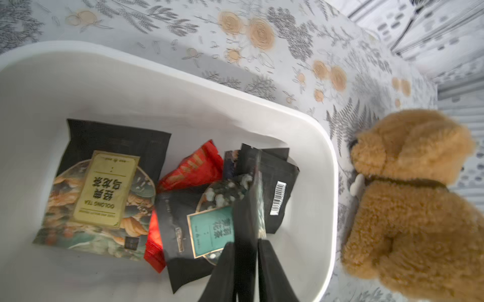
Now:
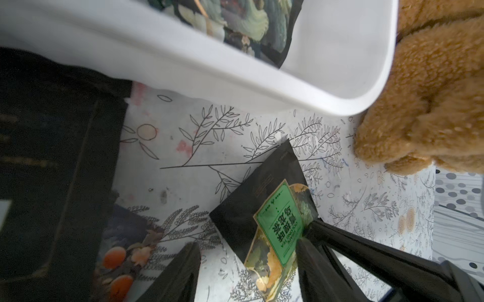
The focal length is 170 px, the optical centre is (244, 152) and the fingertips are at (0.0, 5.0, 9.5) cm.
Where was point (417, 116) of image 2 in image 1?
[380, 256]
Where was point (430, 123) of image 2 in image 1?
[385, 270]
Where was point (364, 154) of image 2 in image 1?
[348, 269]
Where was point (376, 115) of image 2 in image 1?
[354, 244]
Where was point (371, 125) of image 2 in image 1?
[351, 251]
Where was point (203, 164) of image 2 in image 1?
out of view
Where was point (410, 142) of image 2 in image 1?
[376, 273]
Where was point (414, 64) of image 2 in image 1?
[379, 210]
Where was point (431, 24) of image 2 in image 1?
[391, 180]
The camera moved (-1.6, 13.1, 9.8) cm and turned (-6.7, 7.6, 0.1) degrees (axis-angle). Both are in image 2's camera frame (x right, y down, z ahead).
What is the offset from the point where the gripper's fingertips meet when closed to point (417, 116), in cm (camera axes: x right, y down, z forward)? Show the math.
Same point in image 1: (380, 256)
Lens distortion: small, but non-square pixels can throw off triangulation
Depth ≈ 16.1 cm
Right of the camera ≈ 16.3 cm
Down from the camera ≈ -3.2 cm
Offset = (right, down, depth) - fingertips = (16.3, -3.2, 16.1) - (0.0, 5.0, 9.5) = (16.3, -8.2, 6.6) cm
Between the fingers? no
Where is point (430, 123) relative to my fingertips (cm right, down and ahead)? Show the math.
Same point in image 1: (385, 270)
Lens distortion: small, but non-square pixels can throw off triangulation
Depth ≈ 14.8 cm
Right of the camera ≈ 16.2 cm
Down from the camera ≈ -2.3 cm
Offset = (right, down, depth) - fingertips = (16.2, -2.3, 14.8) - (0.0, 5.0, 9.5) = (16.2, -7.3, 5.3) cm
Between the fingers? no
